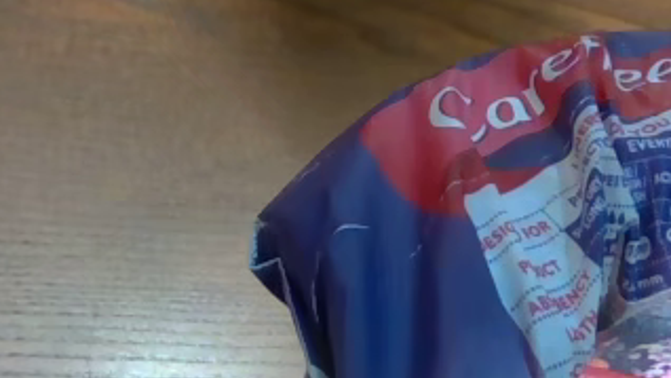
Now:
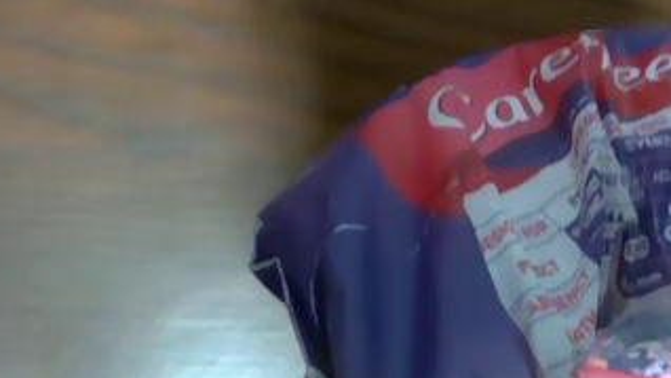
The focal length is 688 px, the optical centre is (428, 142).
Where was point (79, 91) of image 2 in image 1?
out of view
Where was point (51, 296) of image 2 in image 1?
[130, 123]
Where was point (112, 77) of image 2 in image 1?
out of view
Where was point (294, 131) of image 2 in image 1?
[291, 18]
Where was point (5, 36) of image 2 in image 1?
out of view
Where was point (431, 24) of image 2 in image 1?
out of view
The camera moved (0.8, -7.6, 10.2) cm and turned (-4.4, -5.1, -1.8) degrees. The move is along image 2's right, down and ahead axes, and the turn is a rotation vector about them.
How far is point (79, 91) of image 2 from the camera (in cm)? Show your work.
Match in image 1: out of view, so can't triangulate
Estimated depth ≈ 18.2 cm
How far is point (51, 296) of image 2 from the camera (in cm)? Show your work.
Match in image 1: (130, 123)
Lens distortion: small
Without the rotation = (130, 123) rotated by (4.4, 5.1, 1.8) degrees = (200, 63)
Shift in y = 63 - 296 = -233 px
Pixels from centre = 63 - 142 = -79 px
Depth = (focal length · move down - pixels from centre · move ahead) / shift = (688 · (-7.6) - (-79) · 10.2) / (-233) = (-5228.8 - (-805.8)) / (-233) = -4423 / (-233) = 19.0 cm
